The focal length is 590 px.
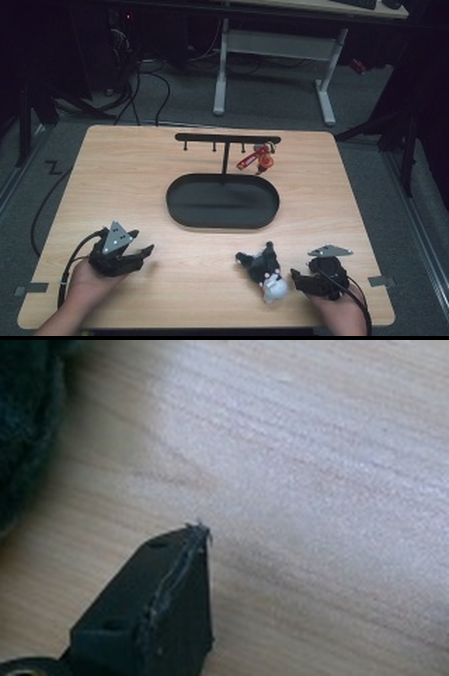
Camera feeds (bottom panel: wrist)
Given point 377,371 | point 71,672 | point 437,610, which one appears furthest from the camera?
point 377,371

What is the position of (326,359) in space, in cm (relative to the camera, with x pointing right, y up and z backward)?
(2.2, 3.1, -12.4)

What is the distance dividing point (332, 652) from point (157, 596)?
0.043 meters

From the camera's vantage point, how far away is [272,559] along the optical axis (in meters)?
0.110

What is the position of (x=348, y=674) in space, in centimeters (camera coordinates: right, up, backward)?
(2.2, -2.9, -10.0)

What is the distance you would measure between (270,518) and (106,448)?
36 mm

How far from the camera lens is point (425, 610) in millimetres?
102

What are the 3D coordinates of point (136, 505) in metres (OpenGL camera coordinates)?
(-0.016, 0.000, -0.118)

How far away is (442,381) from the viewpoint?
0.390 feet

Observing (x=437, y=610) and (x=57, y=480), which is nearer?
(x=437, y=610)

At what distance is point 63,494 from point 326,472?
5.2cm

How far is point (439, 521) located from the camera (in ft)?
0.353

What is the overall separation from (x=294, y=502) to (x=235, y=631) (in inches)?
1.07

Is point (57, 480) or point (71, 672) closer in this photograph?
point (71, 672)

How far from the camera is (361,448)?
11.5cm

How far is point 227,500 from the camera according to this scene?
115 mm

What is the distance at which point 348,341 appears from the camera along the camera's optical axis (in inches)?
4.93

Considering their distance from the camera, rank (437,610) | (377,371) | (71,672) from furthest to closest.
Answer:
(377,371)
(437,610)
(71,672)

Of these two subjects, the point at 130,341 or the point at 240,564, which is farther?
the point at 130,341

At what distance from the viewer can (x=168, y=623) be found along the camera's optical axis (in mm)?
72

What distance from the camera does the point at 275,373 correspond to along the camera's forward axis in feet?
0.409

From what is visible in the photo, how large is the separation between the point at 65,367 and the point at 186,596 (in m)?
0.072
